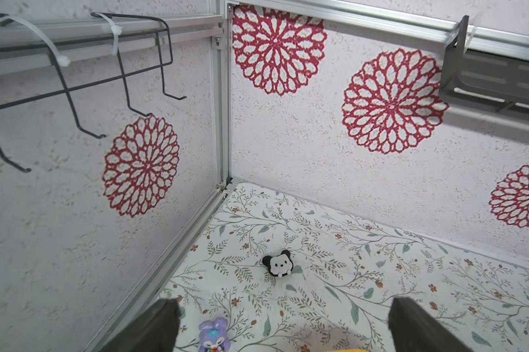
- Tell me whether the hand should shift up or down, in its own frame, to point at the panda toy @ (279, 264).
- Down.
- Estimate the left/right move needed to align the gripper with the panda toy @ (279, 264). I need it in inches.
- 0.7 inches left.
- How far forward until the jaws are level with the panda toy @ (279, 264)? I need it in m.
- 0.265 meters.
